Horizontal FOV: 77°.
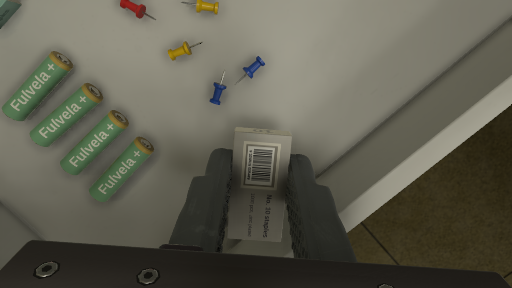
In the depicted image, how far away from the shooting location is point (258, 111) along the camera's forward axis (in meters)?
0.21

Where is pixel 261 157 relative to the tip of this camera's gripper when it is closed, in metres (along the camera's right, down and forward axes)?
(0.001, -0.006, -0.012)

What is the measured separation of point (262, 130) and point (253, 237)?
5.3 centimetres

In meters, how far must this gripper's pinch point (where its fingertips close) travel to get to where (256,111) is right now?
0.06

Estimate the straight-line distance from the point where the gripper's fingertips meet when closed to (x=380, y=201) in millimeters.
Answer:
64

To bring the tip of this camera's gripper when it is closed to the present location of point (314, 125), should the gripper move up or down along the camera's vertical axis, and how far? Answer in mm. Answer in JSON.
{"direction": "up", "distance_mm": 25}

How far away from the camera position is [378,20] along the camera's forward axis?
0.20 metres

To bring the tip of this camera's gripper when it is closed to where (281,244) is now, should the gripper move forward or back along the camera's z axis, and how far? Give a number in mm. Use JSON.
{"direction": "forward", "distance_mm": 21}

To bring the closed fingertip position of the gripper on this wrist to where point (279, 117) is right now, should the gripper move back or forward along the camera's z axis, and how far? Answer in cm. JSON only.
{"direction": "forward", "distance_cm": 5.2}

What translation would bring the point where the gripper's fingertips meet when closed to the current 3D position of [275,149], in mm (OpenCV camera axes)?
(7, -10, -13)

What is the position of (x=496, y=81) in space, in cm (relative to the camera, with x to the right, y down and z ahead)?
(11.8, -3.1, 15.9)

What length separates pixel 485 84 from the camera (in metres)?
0.16

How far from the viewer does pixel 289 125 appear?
0.22 meters

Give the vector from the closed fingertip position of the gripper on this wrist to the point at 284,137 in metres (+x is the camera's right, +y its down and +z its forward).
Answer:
(0.011, -0.016, -0.014)

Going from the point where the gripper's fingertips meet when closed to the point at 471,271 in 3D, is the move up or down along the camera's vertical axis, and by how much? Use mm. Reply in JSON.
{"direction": "down", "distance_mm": 17}

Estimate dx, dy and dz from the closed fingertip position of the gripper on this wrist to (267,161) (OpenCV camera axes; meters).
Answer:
(0.004, -0.004, -0.012)

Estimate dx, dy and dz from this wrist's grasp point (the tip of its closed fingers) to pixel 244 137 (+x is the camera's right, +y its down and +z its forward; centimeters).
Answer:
(-0.7, -1.6, -1.4)

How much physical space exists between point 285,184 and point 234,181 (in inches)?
0.96

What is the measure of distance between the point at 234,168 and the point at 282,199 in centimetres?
2.8

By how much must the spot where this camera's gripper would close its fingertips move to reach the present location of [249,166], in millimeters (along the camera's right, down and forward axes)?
(-5, -2, -11)
